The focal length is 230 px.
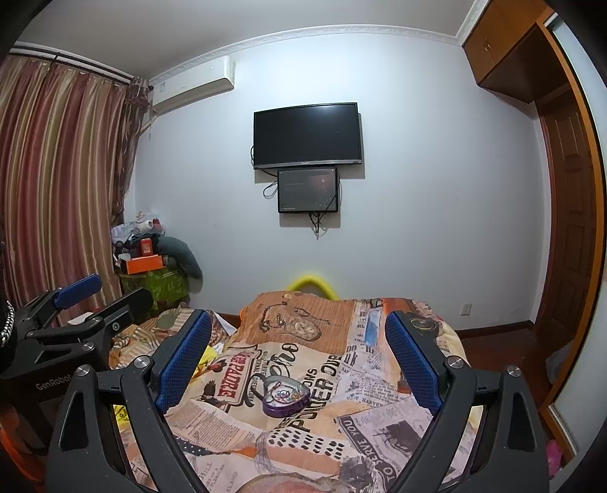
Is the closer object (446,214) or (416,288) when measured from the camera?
(446,214)

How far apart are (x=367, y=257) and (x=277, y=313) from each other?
0.922 metres

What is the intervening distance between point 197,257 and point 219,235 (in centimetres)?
29.3

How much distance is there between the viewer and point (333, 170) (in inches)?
56.01

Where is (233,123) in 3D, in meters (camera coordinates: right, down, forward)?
(-0.491, -0.997, 1.594)

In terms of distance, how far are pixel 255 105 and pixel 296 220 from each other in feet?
3.135

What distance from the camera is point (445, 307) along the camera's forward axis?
57.44 inches

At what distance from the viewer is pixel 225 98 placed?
5.159 ft

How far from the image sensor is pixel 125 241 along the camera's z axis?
60.56 inches

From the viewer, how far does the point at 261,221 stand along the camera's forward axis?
5.456 feet

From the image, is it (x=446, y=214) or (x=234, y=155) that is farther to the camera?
(x=234, y=155)

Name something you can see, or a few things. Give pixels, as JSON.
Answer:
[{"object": "quilt", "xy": [304, 455]}]

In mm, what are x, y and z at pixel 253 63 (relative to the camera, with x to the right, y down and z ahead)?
(-349, -1558, 1465)

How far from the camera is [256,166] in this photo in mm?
1528

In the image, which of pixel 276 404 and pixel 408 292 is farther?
pixel 408 292

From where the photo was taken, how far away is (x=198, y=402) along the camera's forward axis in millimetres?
374

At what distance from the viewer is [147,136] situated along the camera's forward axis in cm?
180.2

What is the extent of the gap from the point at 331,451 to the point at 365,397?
0.165 m
